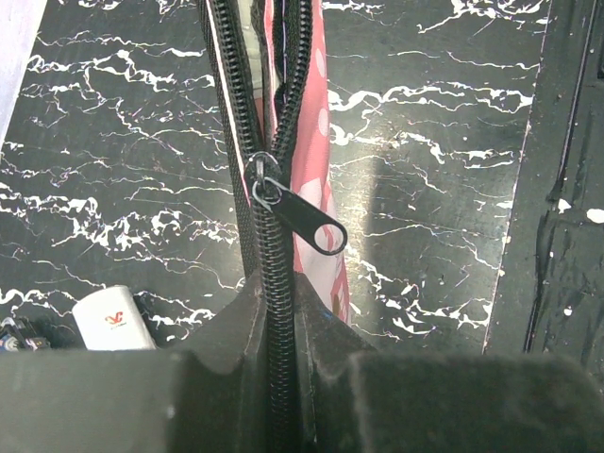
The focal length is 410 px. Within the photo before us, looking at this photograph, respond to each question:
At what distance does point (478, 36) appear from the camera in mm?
430

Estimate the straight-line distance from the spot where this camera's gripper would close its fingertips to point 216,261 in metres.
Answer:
0.336

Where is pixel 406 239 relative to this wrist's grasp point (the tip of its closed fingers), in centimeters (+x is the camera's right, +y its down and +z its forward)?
(11.3, -0.6, 26.8)

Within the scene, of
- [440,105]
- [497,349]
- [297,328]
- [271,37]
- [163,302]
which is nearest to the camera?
[297,328]

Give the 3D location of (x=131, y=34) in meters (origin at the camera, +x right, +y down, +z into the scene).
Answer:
(-0.240, -0.271, 0.568)

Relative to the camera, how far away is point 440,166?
420mm

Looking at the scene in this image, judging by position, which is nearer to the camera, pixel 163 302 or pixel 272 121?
pixel 272 121

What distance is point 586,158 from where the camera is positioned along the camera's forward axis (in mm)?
387

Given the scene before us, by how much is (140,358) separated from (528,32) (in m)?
0.498

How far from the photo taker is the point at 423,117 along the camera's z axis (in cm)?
43.2

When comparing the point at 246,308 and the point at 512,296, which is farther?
the point at 512,296

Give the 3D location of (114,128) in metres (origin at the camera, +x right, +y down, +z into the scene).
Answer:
(-0.255, -0.133, 0.548)

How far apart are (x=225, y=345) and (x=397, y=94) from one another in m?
0.417

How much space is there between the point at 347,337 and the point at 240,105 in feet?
0.212

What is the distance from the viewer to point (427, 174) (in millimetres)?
421

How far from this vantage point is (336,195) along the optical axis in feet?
1.458

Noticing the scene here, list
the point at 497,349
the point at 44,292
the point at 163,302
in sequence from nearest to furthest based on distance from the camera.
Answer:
1. the point at 497,349
2. the point at 163,302
3. the point at 44,292

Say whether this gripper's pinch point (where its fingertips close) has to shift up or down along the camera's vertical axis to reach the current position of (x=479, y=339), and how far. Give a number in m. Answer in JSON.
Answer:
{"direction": "down", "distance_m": 0.086}

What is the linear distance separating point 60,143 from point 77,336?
0.897 feet

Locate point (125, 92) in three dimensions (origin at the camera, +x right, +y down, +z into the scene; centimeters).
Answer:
(-24.2, -18.3, 55.2)

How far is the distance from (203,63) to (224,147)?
0.122 meters

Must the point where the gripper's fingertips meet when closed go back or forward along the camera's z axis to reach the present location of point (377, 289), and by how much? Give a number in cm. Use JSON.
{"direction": "forward", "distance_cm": 26.8}

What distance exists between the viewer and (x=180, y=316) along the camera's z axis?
0.473m

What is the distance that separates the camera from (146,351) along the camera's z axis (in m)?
0.033

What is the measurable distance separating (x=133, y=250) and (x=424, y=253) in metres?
0.347

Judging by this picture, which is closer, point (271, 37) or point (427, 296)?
point (271, 37)

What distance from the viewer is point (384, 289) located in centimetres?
41.5
